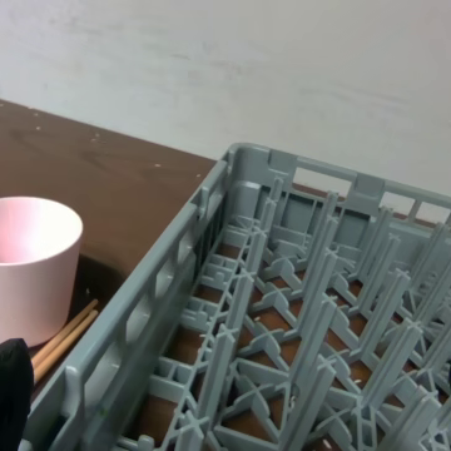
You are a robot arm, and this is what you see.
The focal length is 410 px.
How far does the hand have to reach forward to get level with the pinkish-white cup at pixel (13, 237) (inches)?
7.2in
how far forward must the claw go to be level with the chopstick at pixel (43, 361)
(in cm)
13.4cm
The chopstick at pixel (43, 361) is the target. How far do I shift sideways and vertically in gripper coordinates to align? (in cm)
left: 13.5cm; down: 12.4cm
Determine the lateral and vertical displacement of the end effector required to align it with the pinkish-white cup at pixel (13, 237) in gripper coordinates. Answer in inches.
left: 6.5in; down: 2.2in
